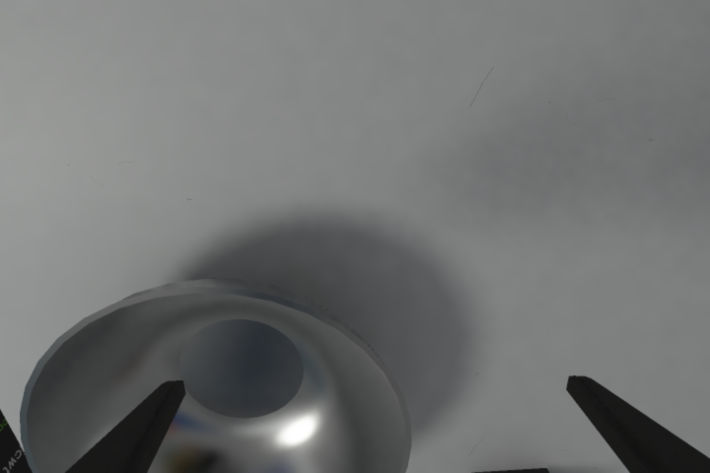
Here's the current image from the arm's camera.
left/right shift for the bowl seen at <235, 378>: 7 centimeters left
point <162, 463> lateral side relative to the gripper: Left
point <527, 246> horizontal offset from tool tip: 10 centimeters right
point <162, 463> vertical displacement from end effector boresight, wrist camera: 14 centimeters down
lateral move to align with point <292, 10>: 3 centimeters left
fingertips to the bowl along approach axis: 12 centimeters
point <162, 463> distance along gripper axis: 10 centimeters
forward TCP travel left to point <527, 246>: 13 centimeters
